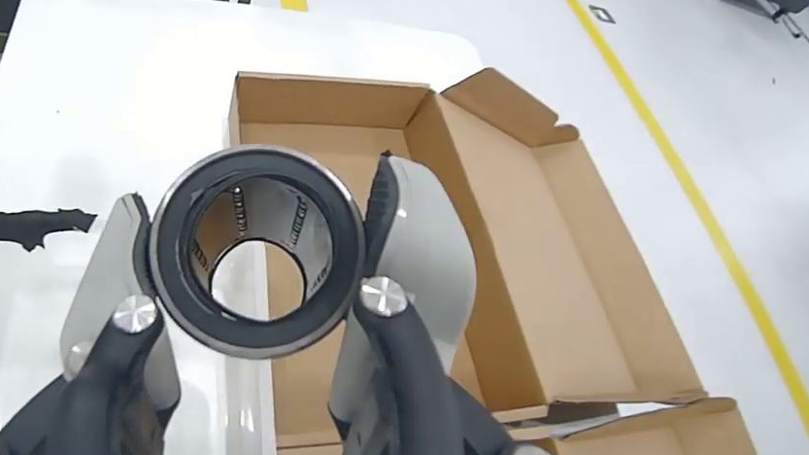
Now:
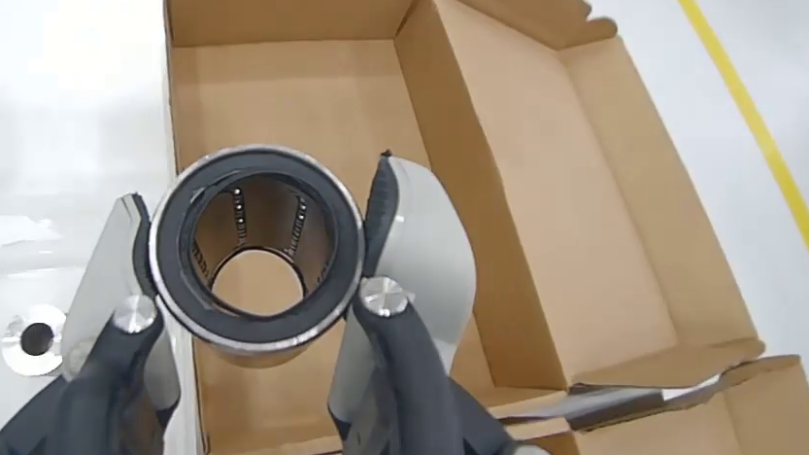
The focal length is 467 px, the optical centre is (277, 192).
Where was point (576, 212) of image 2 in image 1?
[549, 274]
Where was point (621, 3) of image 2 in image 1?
[583, 111]
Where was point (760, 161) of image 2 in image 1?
[716, 257]
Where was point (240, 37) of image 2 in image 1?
[283, 119]
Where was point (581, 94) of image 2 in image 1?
[551, 183]
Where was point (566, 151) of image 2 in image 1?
[541, 226]
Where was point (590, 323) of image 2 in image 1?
[563, 360]
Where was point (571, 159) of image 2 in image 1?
[545, 233]
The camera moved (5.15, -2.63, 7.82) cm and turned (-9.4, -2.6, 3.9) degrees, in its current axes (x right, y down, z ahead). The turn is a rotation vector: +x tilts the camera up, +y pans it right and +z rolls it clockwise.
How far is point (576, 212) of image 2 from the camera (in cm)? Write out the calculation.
In image 1: (549, 274)
Lens distortion: too large to triangulate
Depth by eye ≈ 34.4 cm
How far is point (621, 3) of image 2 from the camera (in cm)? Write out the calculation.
In image 1: (583, 111)
Lens distortion: too large to triangulate
Depth by eye ≈ 138.5 cm
